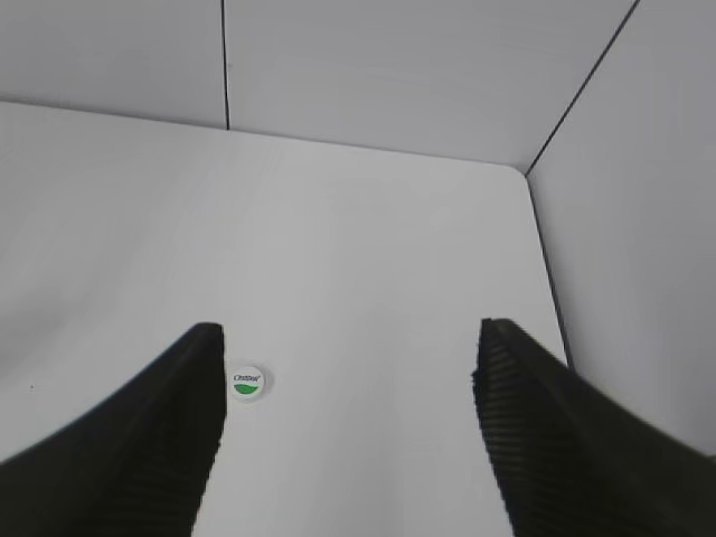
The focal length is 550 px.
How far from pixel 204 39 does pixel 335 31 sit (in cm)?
13.8

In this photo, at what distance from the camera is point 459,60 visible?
1.977ft

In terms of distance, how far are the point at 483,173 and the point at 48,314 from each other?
507 millimetres

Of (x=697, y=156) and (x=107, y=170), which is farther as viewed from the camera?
(x=107, y=170)

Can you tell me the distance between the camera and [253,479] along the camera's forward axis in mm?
461

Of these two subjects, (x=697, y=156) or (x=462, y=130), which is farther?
(x=462, y=130)

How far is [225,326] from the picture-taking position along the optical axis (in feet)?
1.742

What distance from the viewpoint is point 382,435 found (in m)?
0.496

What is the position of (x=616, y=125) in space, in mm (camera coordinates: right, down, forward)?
(262, -125, 566)

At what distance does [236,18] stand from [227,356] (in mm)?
337

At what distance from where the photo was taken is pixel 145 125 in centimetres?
65.4

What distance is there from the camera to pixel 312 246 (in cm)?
59.6

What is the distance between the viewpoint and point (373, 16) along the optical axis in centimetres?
55.8

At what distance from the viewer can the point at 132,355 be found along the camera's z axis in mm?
503

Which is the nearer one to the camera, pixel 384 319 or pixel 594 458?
pixel 594 458

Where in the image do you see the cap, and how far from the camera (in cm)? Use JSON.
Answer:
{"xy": [247, 382], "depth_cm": 49.6}

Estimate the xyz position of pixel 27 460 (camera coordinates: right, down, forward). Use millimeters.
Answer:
(-43, 27, 71)

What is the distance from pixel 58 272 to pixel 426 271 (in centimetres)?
37.0
